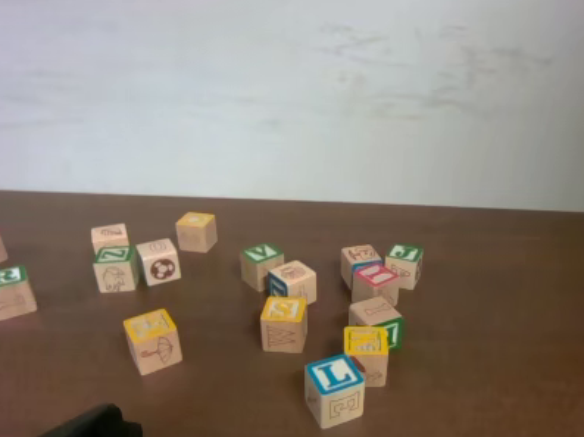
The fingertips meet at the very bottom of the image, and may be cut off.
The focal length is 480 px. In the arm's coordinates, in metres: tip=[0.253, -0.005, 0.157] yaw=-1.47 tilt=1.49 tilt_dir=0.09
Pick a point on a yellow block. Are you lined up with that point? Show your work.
Yellow block: at (149, 325)
Where the gripper would land if lowered vertically: below the image
Error right in the image ≈ -0.148 m
Error up in the image ≈ 0.207 m
Image right, in the arm's axes = (cos(yaw), sin(yaw)) = (cos(-1.47), sin(-1.47)) = (0.101, -0.995)
Image up, in the arm's axes = (-sin(yaw), cos(yaw)) = (0.995, 0.101)
Move = error right × image right + error up × image up = -0.148 × (0.101, -0.995) + 0.207 × (0.995, 0.101) = (0.191, 0.168) m
Goal = tip + move = (0.253, -0.005) + (0.191, 0.168) = (0.444, 0.163) m
Distance to move = √(0.191² + 0.168²) = 0.254 m
Lined up (within 0.02 m)? 0.254 ≥ 0.02, so no
